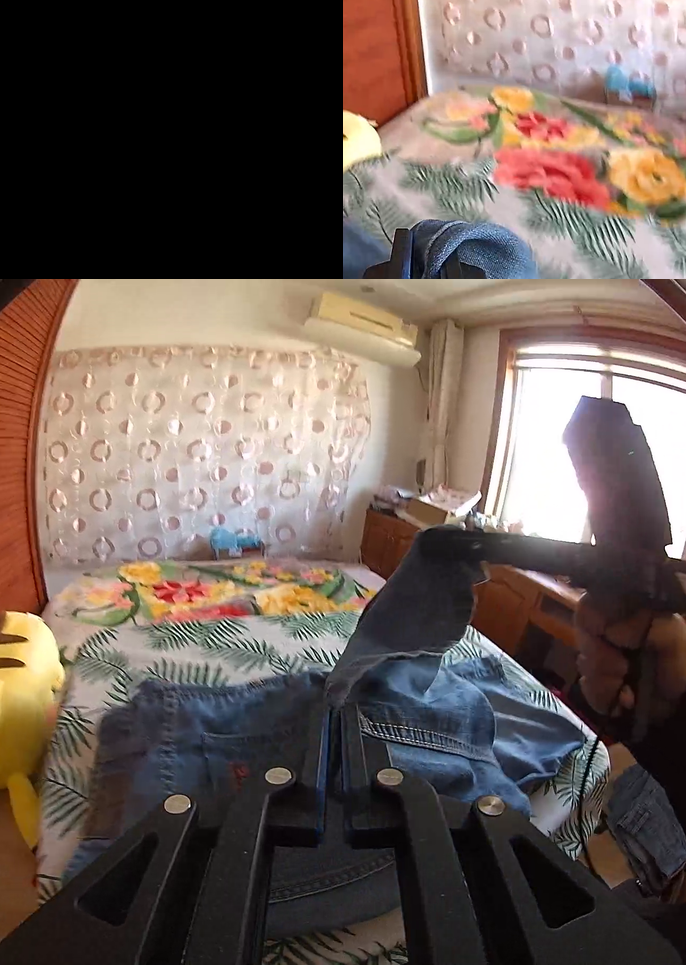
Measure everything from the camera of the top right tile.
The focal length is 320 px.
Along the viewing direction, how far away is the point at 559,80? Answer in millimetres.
~2089 mm.
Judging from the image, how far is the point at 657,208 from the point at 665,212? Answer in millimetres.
~28 mm.
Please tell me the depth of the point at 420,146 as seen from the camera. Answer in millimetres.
~983 mm.
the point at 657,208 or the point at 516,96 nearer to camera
The point at 657,208.
